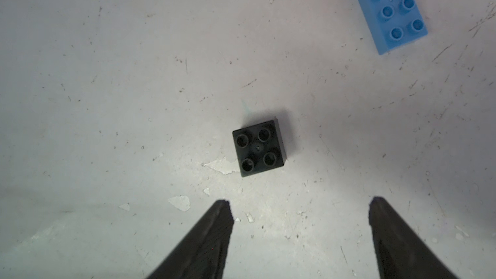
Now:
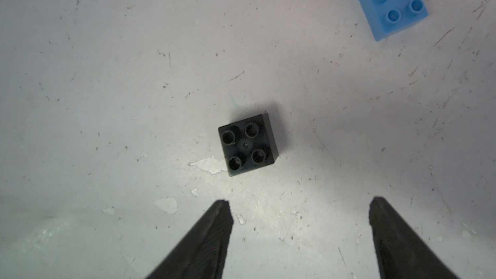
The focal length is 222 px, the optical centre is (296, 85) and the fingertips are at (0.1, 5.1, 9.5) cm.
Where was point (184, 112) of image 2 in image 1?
[199, 115]
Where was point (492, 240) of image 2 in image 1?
[483, 242]
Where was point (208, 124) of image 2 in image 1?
[221, 127]
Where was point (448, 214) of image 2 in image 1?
[443, 217]
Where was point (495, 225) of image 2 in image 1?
[486, 228]
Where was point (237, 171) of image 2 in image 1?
[249, 172]
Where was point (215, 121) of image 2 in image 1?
[227, 125]
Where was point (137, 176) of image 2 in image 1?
[153, 175]
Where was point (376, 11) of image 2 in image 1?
[381, 28]
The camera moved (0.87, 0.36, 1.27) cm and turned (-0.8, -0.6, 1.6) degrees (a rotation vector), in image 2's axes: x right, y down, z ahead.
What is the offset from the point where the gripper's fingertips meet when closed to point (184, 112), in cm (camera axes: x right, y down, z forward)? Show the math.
Match in image 1: (199, 115)
Lens distortion: small
Without the rotation = (199, 115) rotated by (0.8, 0.6, -1.6) degrees = (203, 114)
Parallax in x = 203 - 184 = 19 px
Pixels from centre = 203 - 296 = -93 px
Depth = (focal length * move right - pixels from centre * move ahead) / parallax = (222 * 0.87 - (-93) * 1.27) / 19 = (193.14 - (-118.11)) / 19 = 311.25 / 19 = 16.4 cm
Right of the camera ≈ -8.3 cm
Down from the camera ≈ 1.8 cm
Offset = (right, down, depth) - fingertips = (-8.3, 1.8, 16.4) - (0.1, 5.1, 9.5) = (-8.4, -3.3, 6.9) cm
If I closed now, would that point be between the fingertips? no
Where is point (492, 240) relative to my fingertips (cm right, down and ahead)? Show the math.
Match in image 1: (483, 242)
Lens distortion: small
Without the rotation = (483, 242) rotated by (0.8, 0.6, -1.6) degrees = (489, 233)
Parallax in y = 233 - 240 = -7 px, too small to triangulate
Depth by eye ≈ 15.5 cm
Right of the camera ≈ 13.7 cm
Down from the camera ≈ 10.1 cm
Offset = (right, down, depth) - fingertips = (13.7, 10.1, 15.5) - (0.1, 5.1, 9.5) = (13.6, 5.0, 6.0) cm
If I closed now, would that point be between the fingertips? no
